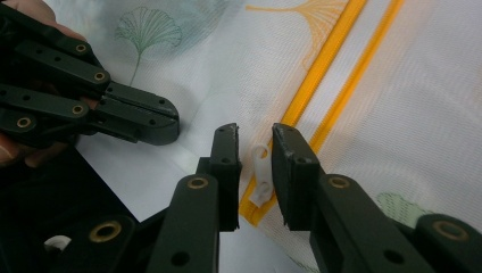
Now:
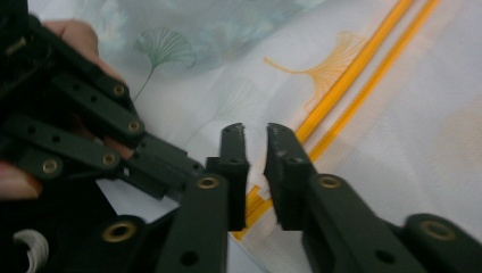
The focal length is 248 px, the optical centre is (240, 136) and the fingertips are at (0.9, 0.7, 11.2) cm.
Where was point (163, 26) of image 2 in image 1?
[140, 5]
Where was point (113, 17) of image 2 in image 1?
[88, 7]
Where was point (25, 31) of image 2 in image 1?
out of view
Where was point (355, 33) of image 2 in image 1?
out of view
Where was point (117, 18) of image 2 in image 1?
[93, 7]
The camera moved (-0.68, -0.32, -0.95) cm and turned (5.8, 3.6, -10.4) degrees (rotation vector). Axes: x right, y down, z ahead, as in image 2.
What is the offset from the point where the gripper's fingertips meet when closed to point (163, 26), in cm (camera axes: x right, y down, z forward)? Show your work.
In image 1: (140, 5)
Lens distortion: small
With the camera's turn undone = (140, 5) rotated by (-5.8, -3.6, 10.4) degrees = (150, 16)
Disparity in x = 150 - 163 = -13 px
Pixels from centre = 150 - 240 = -90 px
Depth = (focal length * move right - pixels from centre * move ahead) / disparity = (248 * (-0.68) - (-90) * (-0.95)) / (-13) = (-168.64 - 85.5) / (-13) = -254.14 / (-13) = 19.5 cm
Right of the camera = (x - centre x) * depth / focal length = (163 - 240) * 19.5 / 248 = -6.1 cm
Down from the camera = (y - centre y) * depth / focal length = (26 - 136) * 19.5 / 248 = -8.6 cm
From the fingertips = (right, down, depth) - fingertips = (-6.1, -8.6, 19.5) - (0.9, 0.7, 11.2) = (-7.0, -9.3, 8.3) cm
Would the fingertips close on that exact spot? no
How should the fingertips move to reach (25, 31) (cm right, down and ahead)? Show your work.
In image 1: out of view, so can't triangulate
Estimated depth: about 11.8 cm
Right of the camera = (x - centre x) * depth / focal length = (25 - 240) * 11.8 / 248 = -10.2 cm
Down from the camera = (y - centre y) * depth / focal length = (31 - 136) * 11.8 / 248 = -5.0 cm
From the fingertips = (right, down, depth) - fingertips = (-10.2, -5.0, 11.8) - (0.9, 0.7, 11.2) = (-11.1, -5.7, 0.6) cm
Would the fingertips close on that exact spot? no
